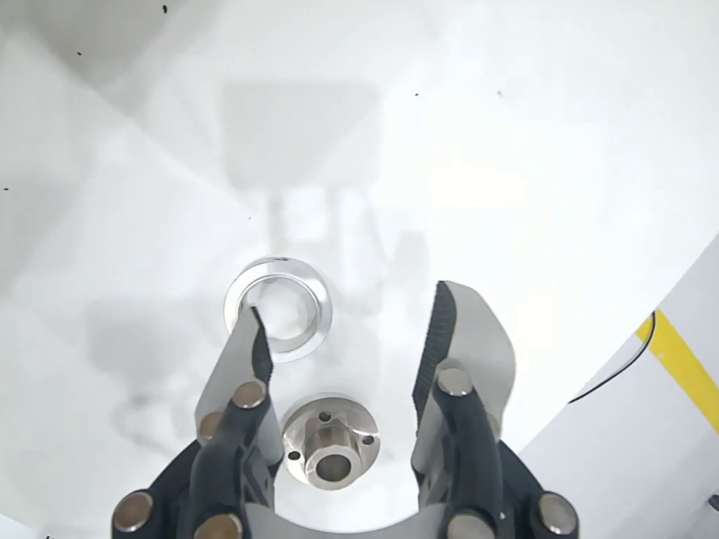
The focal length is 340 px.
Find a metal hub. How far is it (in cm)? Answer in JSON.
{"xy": [328, 444], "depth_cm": 17.1}
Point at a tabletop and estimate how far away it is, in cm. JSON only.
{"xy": [95, 95], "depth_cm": 13.1}
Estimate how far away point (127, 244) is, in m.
0.149
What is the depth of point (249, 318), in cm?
12.1
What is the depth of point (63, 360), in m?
0.159
